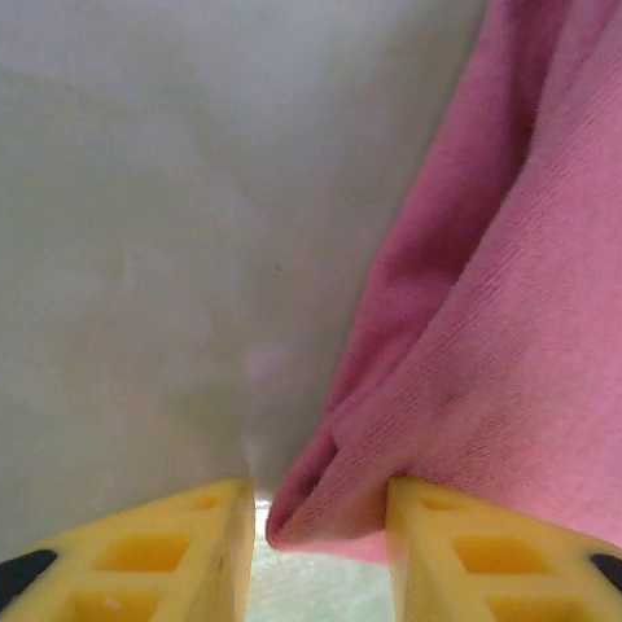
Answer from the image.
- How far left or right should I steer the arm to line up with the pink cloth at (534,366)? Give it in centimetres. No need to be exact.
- right: 4 cm
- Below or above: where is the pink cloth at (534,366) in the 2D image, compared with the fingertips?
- above
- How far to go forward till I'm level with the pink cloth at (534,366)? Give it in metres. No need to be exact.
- 0.01 m
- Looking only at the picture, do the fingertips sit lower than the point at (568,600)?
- no
